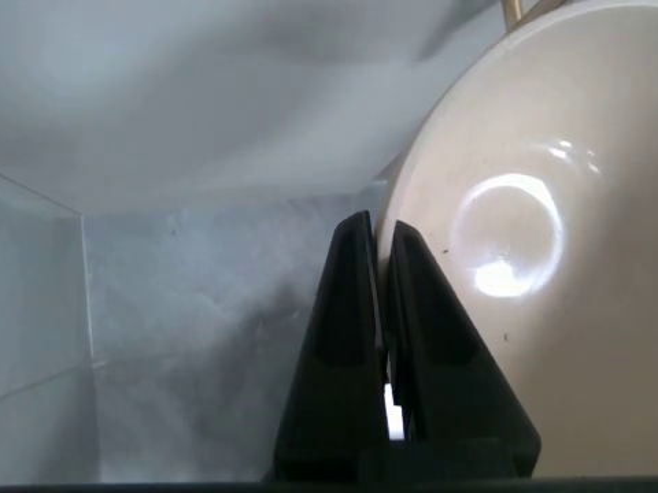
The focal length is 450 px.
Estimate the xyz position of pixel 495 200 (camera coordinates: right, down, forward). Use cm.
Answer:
(7.0, -1.9, 18.5)

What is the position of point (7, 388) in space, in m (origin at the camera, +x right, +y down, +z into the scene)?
(-0.339, 0.150, 0.476)

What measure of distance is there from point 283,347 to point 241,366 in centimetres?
7.6

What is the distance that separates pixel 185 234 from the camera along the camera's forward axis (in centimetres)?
76.4

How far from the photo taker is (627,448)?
0.154 meters

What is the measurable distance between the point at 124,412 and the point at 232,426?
0.174 meters

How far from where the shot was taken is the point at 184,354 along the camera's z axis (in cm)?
74.6

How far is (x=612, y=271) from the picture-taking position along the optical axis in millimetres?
187

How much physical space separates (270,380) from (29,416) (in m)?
0.355

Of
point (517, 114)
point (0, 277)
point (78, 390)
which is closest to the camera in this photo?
point (517, 114)

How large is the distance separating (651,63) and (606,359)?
113mm

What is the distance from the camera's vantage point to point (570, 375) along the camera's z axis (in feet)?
0.582

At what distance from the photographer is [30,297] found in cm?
54.9

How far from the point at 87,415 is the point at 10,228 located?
32.0cm

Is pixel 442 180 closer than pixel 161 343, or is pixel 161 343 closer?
pixel 442 180

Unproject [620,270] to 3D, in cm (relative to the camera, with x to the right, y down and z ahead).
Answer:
(12.5, 1.0, 18.5)

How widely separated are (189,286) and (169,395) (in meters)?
0.180

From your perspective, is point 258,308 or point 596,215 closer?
point 596,215

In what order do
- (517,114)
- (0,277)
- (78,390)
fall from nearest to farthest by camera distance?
(517,114) < (0,277) < (78,390)

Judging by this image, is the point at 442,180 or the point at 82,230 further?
the point at 82,230

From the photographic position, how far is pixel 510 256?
0.624ft

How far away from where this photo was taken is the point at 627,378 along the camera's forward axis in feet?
0.558

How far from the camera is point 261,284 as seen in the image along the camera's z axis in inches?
30.72
